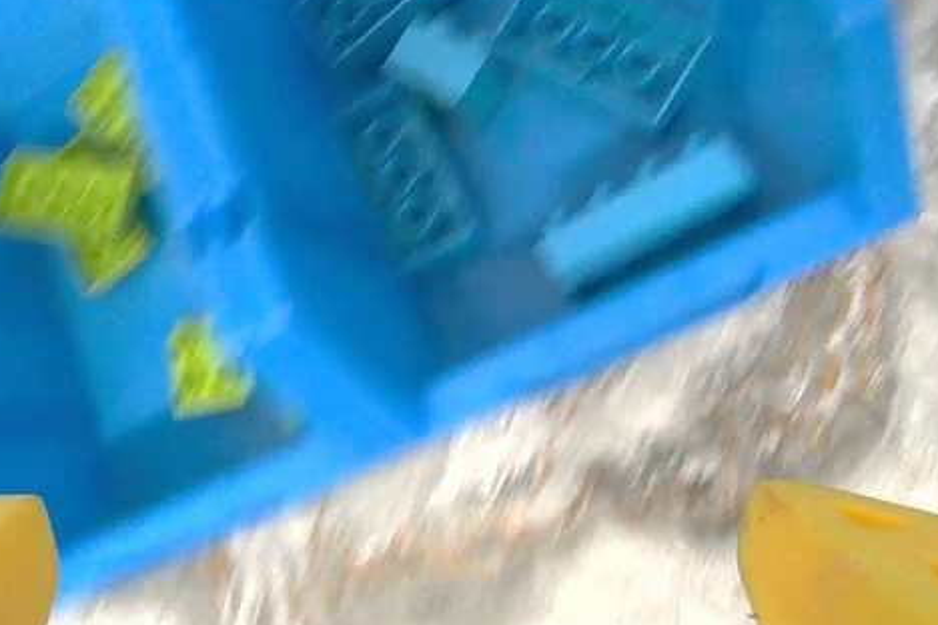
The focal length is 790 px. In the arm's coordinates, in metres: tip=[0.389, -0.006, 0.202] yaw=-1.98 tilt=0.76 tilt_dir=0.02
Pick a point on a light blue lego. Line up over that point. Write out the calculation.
Light blue lego: at (676, 197)
Spot straight below the gripper: (602, 452)
Error right in the picture ≈ 0.033 m
Error up in the picture ≈ 0.074 m
Picture right, in the arm's axes = (cos(yaw), sin(yaw)) = (cos(-1.98), sin(-1.98)) = (-0.398, -0.917)
Picture up, in the arm's axes = (-sin(yaw), cos(yaw)) = (0.917, -0.398)
Move = error right · picture right + error up · picture up = 0.033 · (-0.398, -0.917) + 0.074 · (0.917, -0.398) = (0.055, -0.060) m
New position = tip + move = (0.389, -0.006) + (0.055, -0.060) = (0.444, -0.066) m
Length of the move = √(0.055² + (-0.060)²) = 0.081 m
Lined up before moving (within 0.02 m)? 0.081 ≥ 0.02, so no
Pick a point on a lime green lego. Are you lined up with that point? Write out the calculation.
Lime green lego: at (53, 197)
Spot straight below the gripper: (602, 452)
Error right in the picture ≈ -0.215 m
Error up in the picture ≈ 0.106 m
Picture right, in the arm's axes = (cos(yaw), sin(yaw)) = (cos(-1.98), sin(-1.98)) = (-0.398, -0.917)
Picture up, in the arm's axes = (-sin(yaw), cos(yaw)) = (0.917, -0.398)
Move = error right · picture right + error up · picture up = -0.215 · (-0.398, -0.917) + 0.106 · (0.917, -0.398) = (0.183, 0.155) m
New position = tip + move = (0.389, -0.006) + (0.183, 0.155) = (0.572, 0.149) m
Length of the move = √(0.183² + 0.155²) = 0.240 m
Lined up (within 0.02 m)? 0.240 ≥ 0.02, so no
